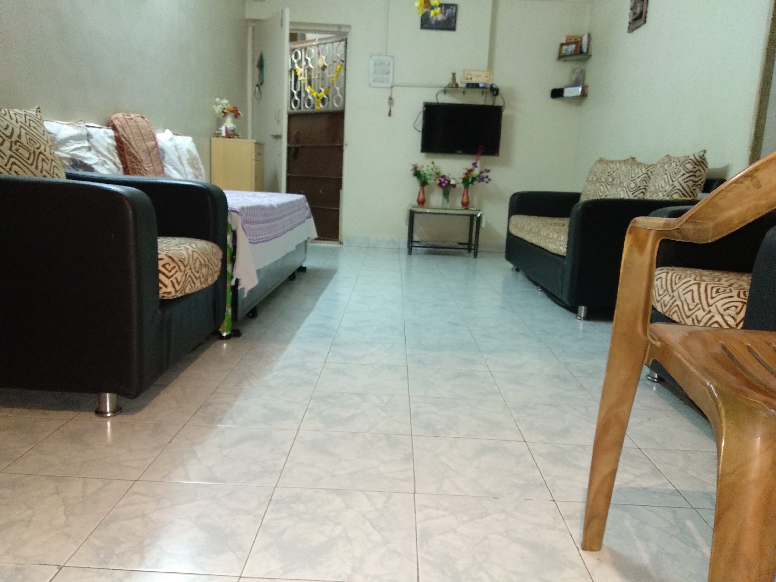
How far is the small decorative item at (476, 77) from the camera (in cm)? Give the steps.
Opposite edges: (461, 76), (492, 77)
Actual size ~ 28.3 cm
Size in the image = sqrt((492 - 461)**2 + (77 - 76)**2) = 31 px
Focal length ~ 580 px
Distance = focal length * actual size / size in the image = 580 * 28.3 / 31 = 529.5 cm
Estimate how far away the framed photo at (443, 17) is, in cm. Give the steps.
Opposite edges: (420, 17), (456, 17)
Actual size ~ 33.4 cm
Size in the image = 456 - 420 = 36 px
Distance = focal length * actual size / size in the image = 580 * 33.4 / 36 = 538.1 cm
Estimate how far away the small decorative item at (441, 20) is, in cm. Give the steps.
Opposite edges: (420, 16), (456, 16)
Actual size ~ 33.5 cm
Size in the image = 456 - 420 = 36 px
Distance = focal length * actual size / size in the image = 580 * 33.5 / 36 = 539.7 cm
